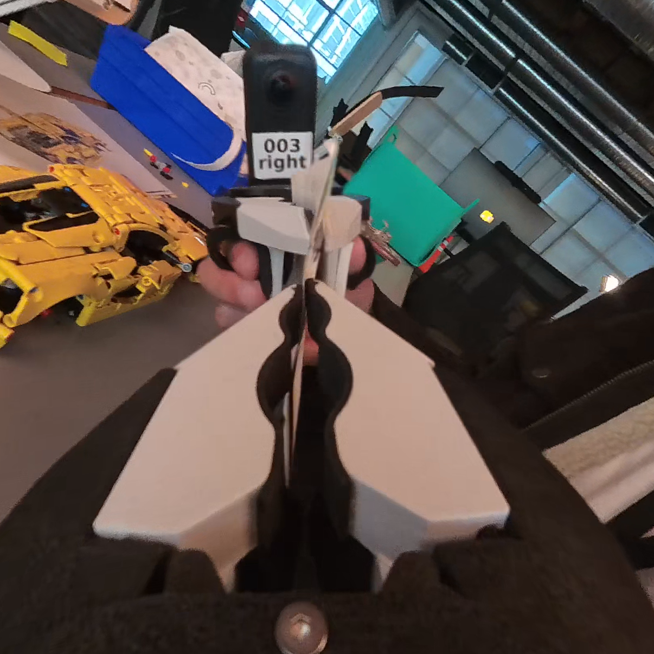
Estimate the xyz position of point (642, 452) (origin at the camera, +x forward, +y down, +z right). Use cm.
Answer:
(30.5, 8.5, 21.4)

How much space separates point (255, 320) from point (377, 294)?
34.2 centimetres

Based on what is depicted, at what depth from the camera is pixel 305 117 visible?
27.6cm

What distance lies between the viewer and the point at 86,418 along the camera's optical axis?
254 millimetres

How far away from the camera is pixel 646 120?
15.429 ft

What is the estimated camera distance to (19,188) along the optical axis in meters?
0.270

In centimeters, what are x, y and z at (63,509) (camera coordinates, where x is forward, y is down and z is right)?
(6.5, 2.8, -4.0)

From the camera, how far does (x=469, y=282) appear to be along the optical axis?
1525 mm

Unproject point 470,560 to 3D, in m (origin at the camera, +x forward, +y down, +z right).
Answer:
(0.061, 0.032, 0.020)

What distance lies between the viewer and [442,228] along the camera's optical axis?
1580 mm

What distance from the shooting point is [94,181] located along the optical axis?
321mm

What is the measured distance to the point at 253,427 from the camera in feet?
0.264

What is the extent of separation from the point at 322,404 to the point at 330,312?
255 mm

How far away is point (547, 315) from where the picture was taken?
1313mm
